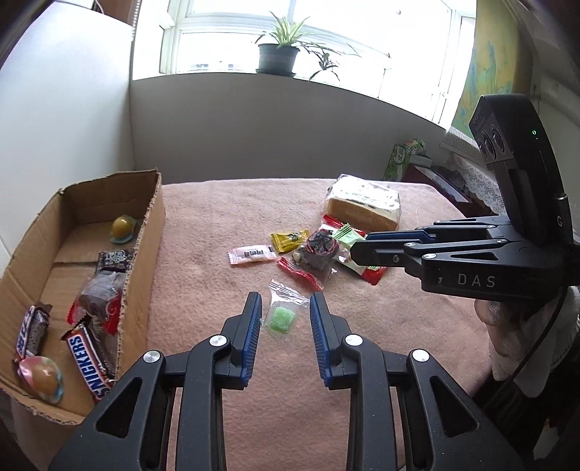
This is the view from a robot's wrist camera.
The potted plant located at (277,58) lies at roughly 22.0 in from the camera.
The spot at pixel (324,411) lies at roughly 4.9 in from the camera.
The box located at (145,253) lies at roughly 6.1 in from the camera.
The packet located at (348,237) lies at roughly 7.3 in from the camera.
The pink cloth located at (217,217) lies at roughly 10.7 in from the camera.
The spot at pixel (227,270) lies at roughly 8.4 in from the camera.
